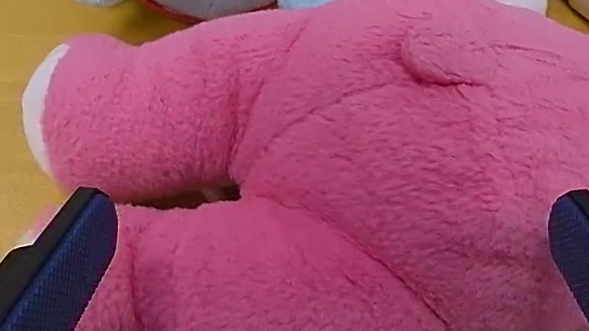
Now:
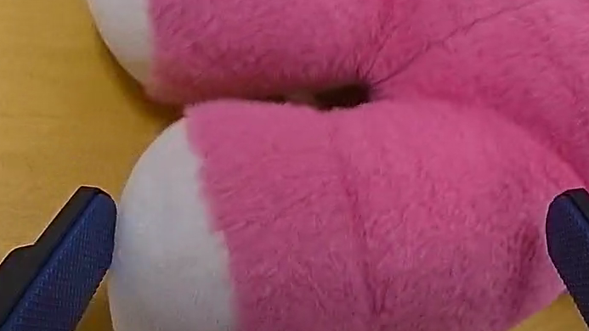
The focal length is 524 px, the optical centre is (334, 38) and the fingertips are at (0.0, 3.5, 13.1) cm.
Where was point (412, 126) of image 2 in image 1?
[216, 226]
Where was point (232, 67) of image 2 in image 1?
[103, 176]
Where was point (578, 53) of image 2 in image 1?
[375, 150]
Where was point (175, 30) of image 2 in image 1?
[56, 149]
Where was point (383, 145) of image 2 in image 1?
[178, 241]
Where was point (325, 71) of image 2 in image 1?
[187, 175]
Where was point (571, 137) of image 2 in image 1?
[371, 237]
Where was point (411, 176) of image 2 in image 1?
[192, 269]
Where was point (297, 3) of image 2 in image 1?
[144, 121]
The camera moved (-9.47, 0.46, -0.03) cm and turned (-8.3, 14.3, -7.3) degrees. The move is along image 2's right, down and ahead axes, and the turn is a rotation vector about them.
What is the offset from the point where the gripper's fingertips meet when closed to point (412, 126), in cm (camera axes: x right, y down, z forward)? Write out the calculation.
In image 1: (216, 226)
Lens distortion: large, but it mostly cancels out here
With the camera's turn undone = (216, 226) rotated by (8.3, -14.3, 7.3) degrees = (55, 132)
Disparity in x = 55 - 412 = -357 px
Pixels from centre = 55 - 334 = -279 px
Depth = (focal length * move right - pixels from centre * move ahead) / disparity = (524 * (-9.47) - (-279) * (-0.03)) / (-357) = (-4962.28 - 8.37) / (-357) = -4970.65 / (-357) = 13.9 cm
Right of the camera = (x - centre x) * depth / focal length = (412 - 334) * 13.9 / 524 = 2.1 cm
Down from the camera = (y - centre y) * depth / focal length = (126 - 38) * 13.9 / 524 = 2.3 cm
From the fingertips = (right, down, depth) - fingertips = (2.1, 2.3, 13.9) - (0.0, 3.5, 13.1) = (2.1, -1.2, 0.8) cm
Between the fingers? maybe
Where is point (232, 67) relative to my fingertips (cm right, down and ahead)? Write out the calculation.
In image 1: (103, 176)
Lens distortion: too large to triangulate
Estimated depth ~ 14.6 cm
Right of the camera = (x - centre x) * depth / focal length = (232 - 334) * 14.6 / 524 = -2.8 cm
Down from the camera = (y - centre y) * depth / focal length = (67 - 38) * 14.6 / 524 = 0.8 cm
From the fingertips = (right, down, depth) - fingertips = (-2.8, 0.8, 14.6) - (0.0, 3.5, 13.1) = (-2.8, -2.7, 1.5) cm
Between the fingers? no
